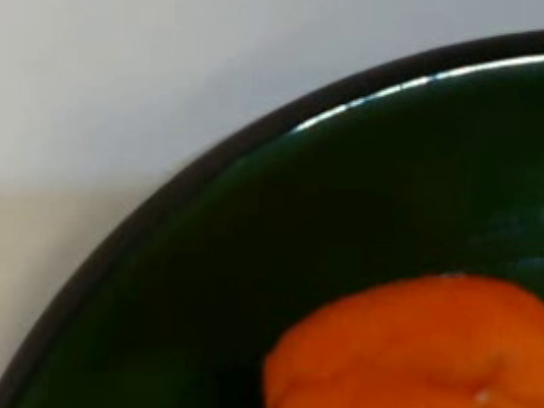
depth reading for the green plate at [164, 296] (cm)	20
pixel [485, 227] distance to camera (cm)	22
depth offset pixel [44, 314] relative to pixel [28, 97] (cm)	-4
